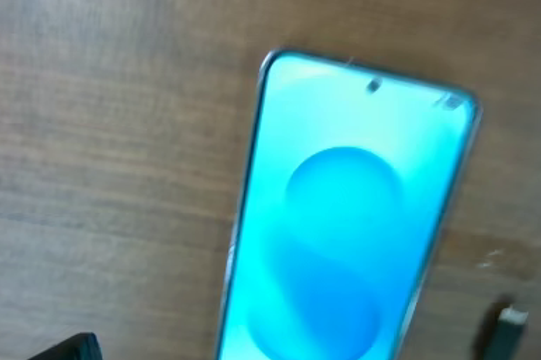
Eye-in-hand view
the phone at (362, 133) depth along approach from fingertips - 77 mm
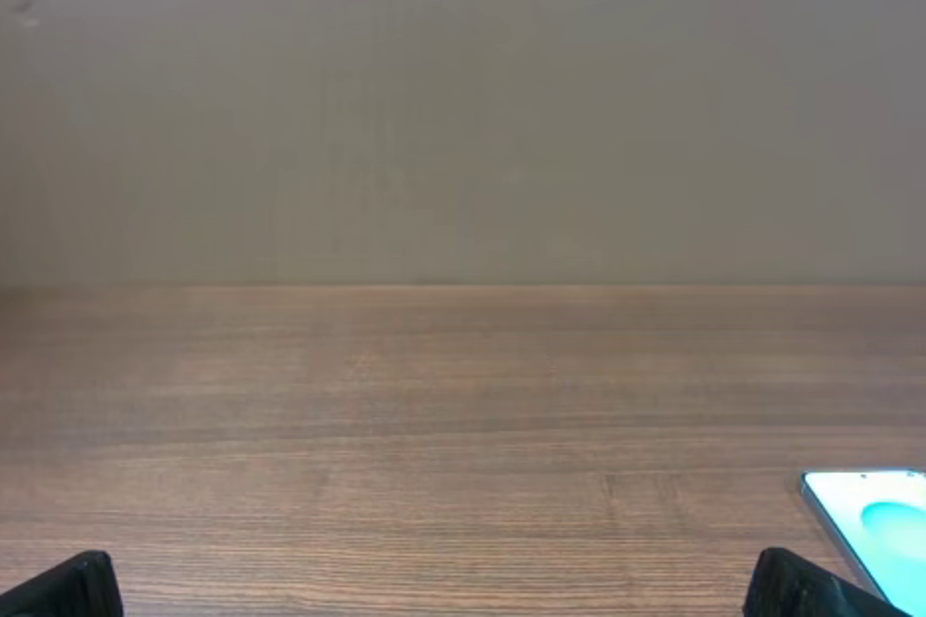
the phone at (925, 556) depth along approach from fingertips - 168 mm
